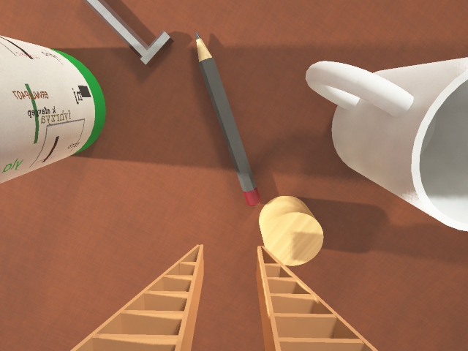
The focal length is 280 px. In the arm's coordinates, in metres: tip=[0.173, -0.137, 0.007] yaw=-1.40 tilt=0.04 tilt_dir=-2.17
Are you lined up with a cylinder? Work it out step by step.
Cylinder: pixel (290, 230)
Spot straight below the gripper: (229, 215)
Gap right in the image ≈ 0.037 m
Gap up in the image ≈ 0.004 m
Image right, in the arm's axes = (cos(yaw), sin(yaw)) = (cos(-1.40), sin(-1.40)) = (0.170, -0.985)
Image up, in the arm's axes = (-sin(yaw), cos(yaw)) = (0.985, 0.170)
Move = gap right × image right + gap up × image up = 0.037 × (0.170, -0.985) + 0.004 × (0.985, 0.170) = (0.010, -0.036) m
Target = tip + move = (0.173, -0.137) + (0.010, -0.036) = (0.183, -0.173) m
Length of the move = √(0.010² + (-0.036)²) = 0.037 m
Lined up (within 0.02 m)? 0.037 ≥ 0.02, so no
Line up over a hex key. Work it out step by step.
Hex key: pixel (129, 34)
Spot straight below the gripper: (229, 215)
Gap right in the image ≈ -0.058 m
Gap up in the image ≈ 0.113 m
Image right, in the arm's axes = (cos(yaw), sin(yaw)) = (cos(-1.40), sin(-1.40)) = (0.170, -0.985)
Image up, in the arm's axes = (-sin(yaw), cos(yaw)) = (0.985, 0.170)
Move = gap right × image right + gap up × image up = -0.058 × (0.170, -0.985) + 0.113 × (0.985, 0.170) = (0.101, 0.076) m
Target = tip + move = (0.173, -0.137) + (0.101, 0.076) = (0.274, -0.061) m
Length of the move = √(0.101² + 0.076²) = 0.126 m
Lined up to begin with (within 0.02 m)? 0.126 ≥ 0.02, so no
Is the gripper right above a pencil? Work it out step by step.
Pencil: pixel (227, 123)
Spot straight below the gripper: (229, 215)
Gap right in the image ≈ -0.003 m
Gap up in the image ≈ 0.065 m
Image right, in the arm's axes = (cos(yaw), sin(yaw)) = (cos(-1.40), sin(-1.40)) = (0.170, -0.985)
Image up, in the arm's axes = (-sin(yaw), cos(yaw)) = (0.985, 0.170)
Move = gap right × image right + gap up × image up = -0.003 × (0.170, -0.985) + 0.065 × (0.985, 0.170) = (0.064, 0.014) m
Target = tip + move = (0.173, -0.137) + (0.064, 0.014) = (0.237, -0.123) m
Length of the move = √(0.064² + 0.014²) = 0.066 m
Lined up (within 0.02 m)? 0.066 ≥ 0.02, so no
